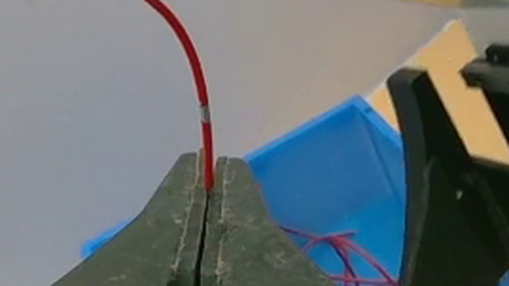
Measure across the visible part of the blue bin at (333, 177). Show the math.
Actual span ~ 15.0 cm
Opposite edges: (308, 124), (386, 269)
Span in the image = sqrt((386 - 308)**2 + (269 - 124)**2) = 165 px
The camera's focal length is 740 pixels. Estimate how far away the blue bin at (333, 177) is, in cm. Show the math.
Depth = focal length * actual span / span in the image = 740 * 15.0 / 165 = 67.3 cm
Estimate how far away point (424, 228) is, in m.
0.301
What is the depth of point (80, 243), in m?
0.745
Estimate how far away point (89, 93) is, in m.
0.730
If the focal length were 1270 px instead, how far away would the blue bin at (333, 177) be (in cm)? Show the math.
Depth = focal length * actual span / span in the image = 1270 * 15.0 / 165 = 115.5 cm
